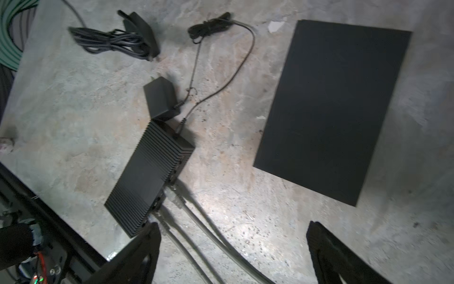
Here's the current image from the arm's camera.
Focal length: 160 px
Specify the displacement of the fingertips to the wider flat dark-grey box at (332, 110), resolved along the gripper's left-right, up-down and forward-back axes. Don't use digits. Right by one hundred millimetres, then up by forty millimetres, then forward by ninety-two millimetres
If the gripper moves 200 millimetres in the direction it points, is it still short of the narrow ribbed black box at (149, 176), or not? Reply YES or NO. NO
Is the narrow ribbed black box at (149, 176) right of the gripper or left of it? Left
